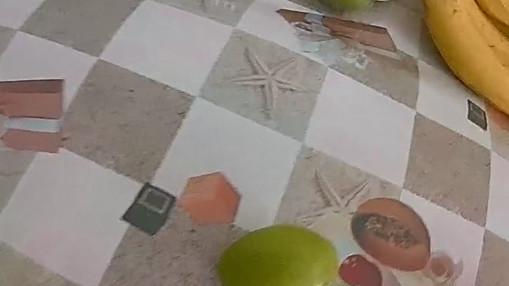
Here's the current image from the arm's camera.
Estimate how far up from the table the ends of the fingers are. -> around 6.4cm
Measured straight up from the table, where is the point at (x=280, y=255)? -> around 3.3cm
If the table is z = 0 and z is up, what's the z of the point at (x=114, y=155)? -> around 0.0cm
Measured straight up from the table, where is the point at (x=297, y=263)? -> around 3.3cm
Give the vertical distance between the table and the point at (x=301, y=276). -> around 3.2cm
